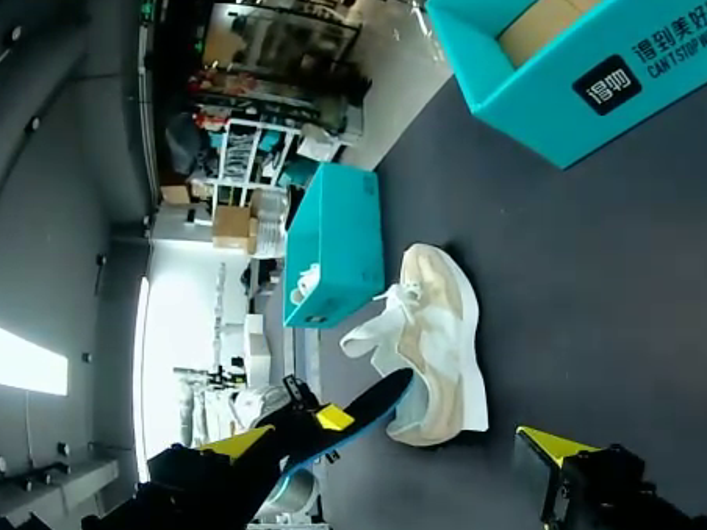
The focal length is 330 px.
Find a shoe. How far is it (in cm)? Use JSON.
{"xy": [426, 327], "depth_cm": 40.0}
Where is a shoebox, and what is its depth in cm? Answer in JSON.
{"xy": [588, 69], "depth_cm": 17.3}
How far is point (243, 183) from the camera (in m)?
3.69
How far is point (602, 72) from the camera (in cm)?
17.2
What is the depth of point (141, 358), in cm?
377.2
